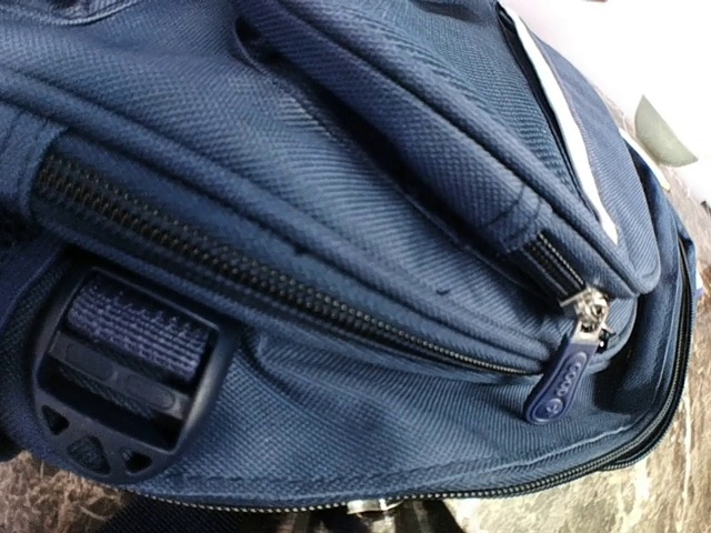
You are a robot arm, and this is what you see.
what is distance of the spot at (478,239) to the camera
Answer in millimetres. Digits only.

71

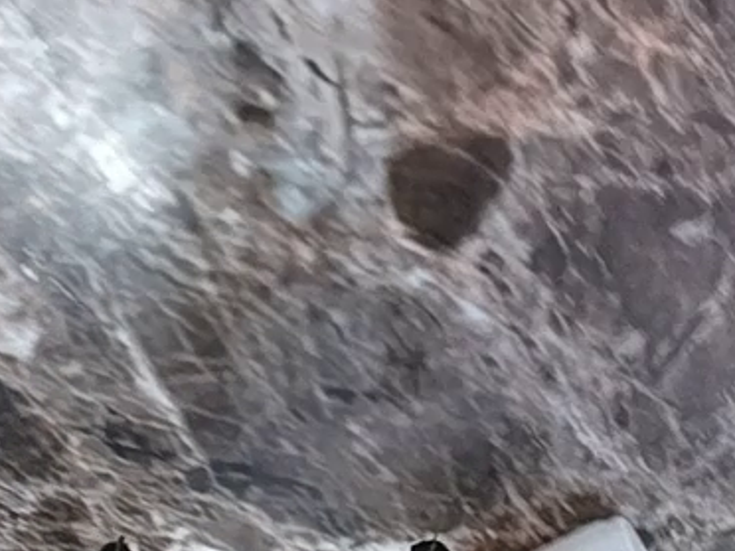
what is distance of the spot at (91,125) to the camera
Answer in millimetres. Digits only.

77

